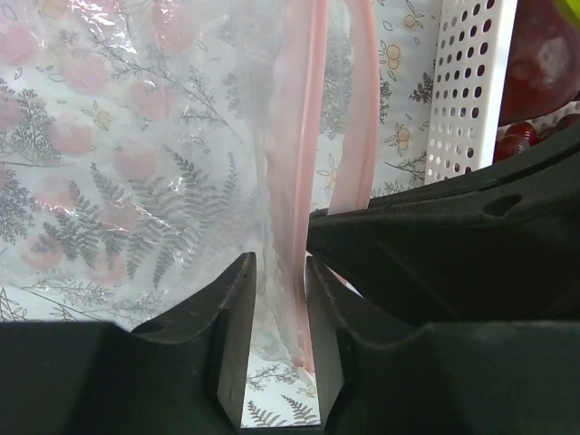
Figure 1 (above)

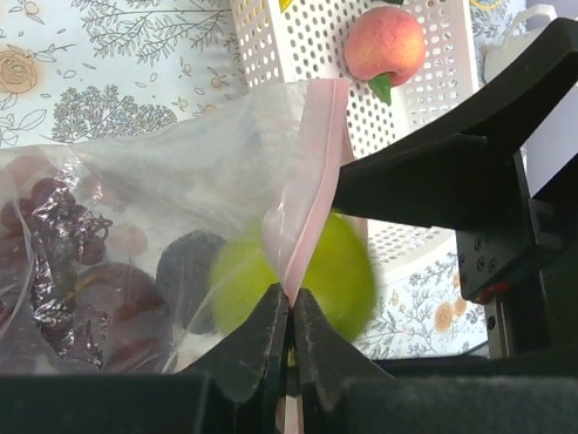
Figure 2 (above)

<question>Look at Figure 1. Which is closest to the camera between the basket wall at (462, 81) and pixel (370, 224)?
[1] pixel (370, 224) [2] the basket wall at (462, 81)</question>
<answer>1</answer>
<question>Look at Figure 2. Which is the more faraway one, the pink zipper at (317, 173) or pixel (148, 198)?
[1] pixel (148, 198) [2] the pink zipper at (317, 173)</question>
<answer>1</answer>
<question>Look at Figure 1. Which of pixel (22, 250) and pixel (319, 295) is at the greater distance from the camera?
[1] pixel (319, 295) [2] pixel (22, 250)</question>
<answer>2</answer>
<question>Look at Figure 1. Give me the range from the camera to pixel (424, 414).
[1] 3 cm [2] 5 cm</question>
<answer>1</answer>
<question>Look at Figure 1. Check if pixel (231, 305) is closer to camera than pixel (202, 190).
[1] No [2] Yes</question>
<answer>2</answer>
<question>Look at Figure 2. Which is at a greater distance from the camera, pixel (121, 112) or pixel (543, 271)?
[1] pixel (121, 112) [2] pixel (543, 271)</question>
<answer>1</answer>
